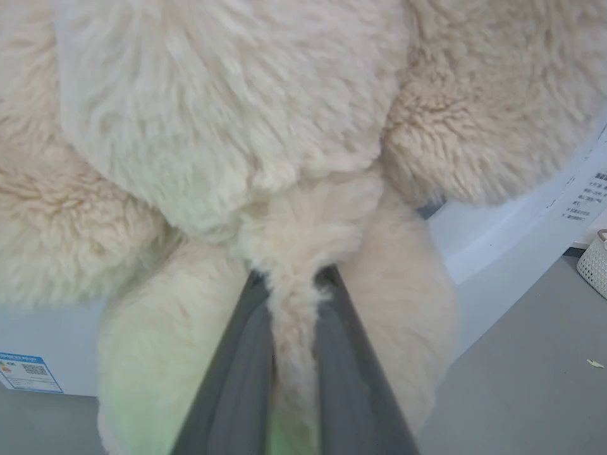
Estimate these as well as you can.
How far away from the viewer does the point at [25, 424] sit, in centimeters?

41.4 cm.

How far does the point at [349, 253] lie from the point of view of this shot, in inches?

It's about 3.6 in away.

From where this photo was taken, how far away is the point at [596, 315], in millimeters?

I'd estimate 903 mm.

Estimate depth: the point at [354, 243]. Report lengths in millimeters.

Around 92 mm.

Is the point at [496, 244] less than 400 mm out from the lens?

yes

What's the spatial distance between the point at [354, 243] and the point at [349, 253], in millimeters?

My estimate is 3 mm.

